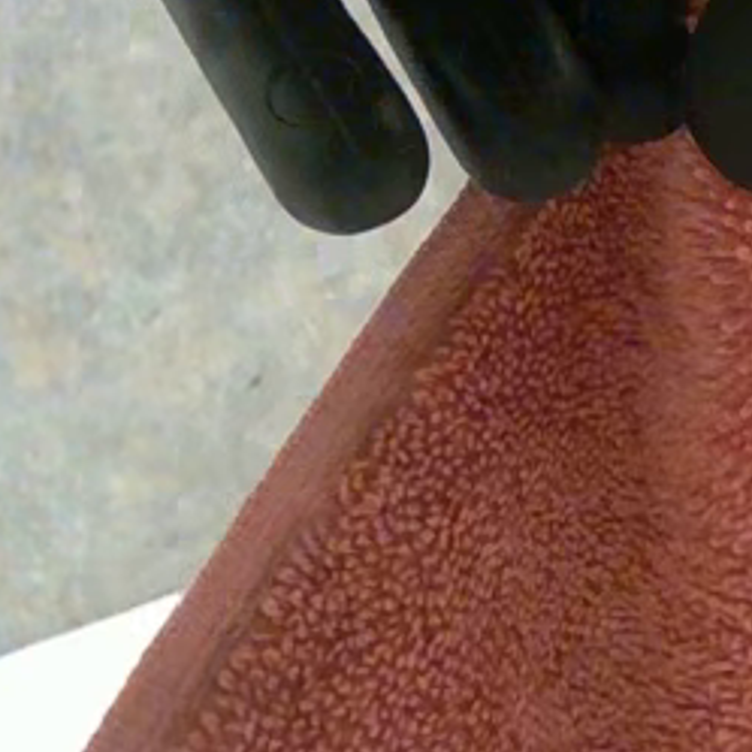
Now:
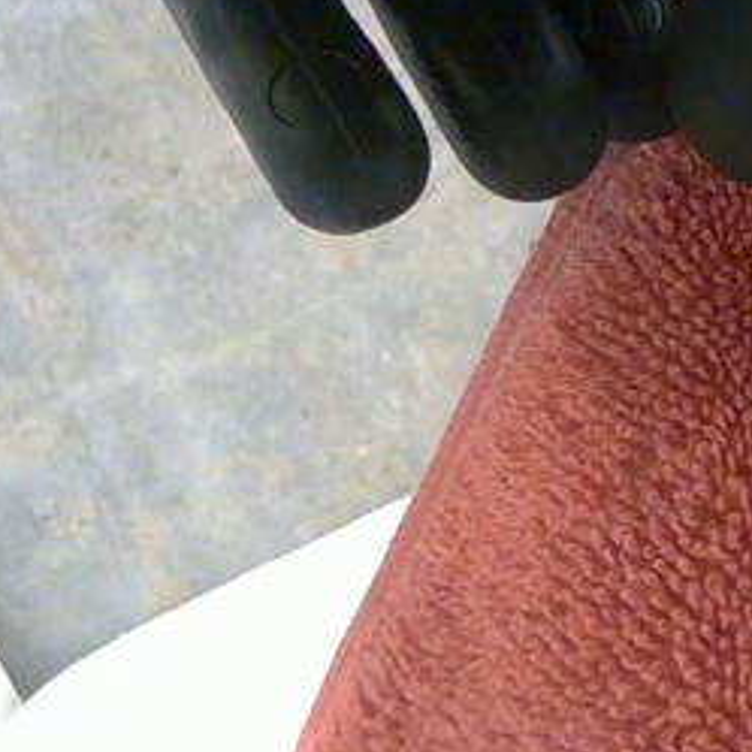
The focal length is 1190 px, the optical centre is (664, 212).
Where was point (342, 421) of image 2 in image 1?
[19, 543]
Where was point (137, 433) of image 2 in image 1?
out of view
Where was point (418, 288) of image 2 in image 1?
[125, 412]
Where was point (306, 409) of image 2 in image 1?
out of view
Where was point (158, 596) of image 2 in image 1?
out of view
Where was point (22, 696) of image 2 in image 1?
out of view
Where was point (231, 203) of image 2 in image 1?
out of view
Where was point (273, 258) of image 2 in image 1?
out of view
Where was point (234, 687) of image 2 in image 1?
out of view
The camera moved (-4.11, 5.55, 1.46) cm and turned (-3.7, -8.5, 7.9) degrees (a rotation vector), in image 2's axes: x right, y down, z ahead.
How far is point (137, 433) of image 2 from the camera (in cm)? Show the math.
In image 1: out of view, so can't triangulate
Depth ≈ 65.1 cm
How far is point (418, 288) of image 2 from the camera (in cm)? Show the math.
In image 1: (125, 412)
Lens distortion: small
Without the rotation = (125, 412) rotated by (3.7, 8.5, -7.9) degrees = (354, 382)
Parallax in y = 382 − 288 = 94 px
Pixels from centre = 382 − 212 = 170 px
Depth = (focal length × move down − pixels from centre × move ahead) / parallax = (1190 × 5.55 − 170 × 1.46) / 94 = (6604.5 − 248.2) / 94 = 6356.3 / 94 = 67.6 cm
